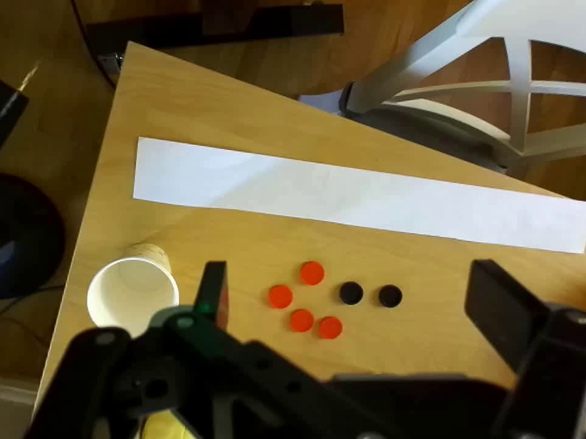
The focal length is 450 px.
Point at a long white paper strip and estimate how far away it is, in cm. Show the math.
Pixel: (361, 196)
Edge pixels: (359, 226), (367, 170)
Span in the image = √((367 − 359)² + (226 − 170)²) = 57 px
Real span ≈ 7.3 cm
Distance from the camera = focal length × real span ÷ span in the image = 450 × 7.3 ÷ 57 = 57.6 cm
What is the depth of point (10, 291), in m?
1.25
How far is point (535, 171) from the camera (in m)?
1.43
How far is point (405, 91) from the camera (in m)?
0.78
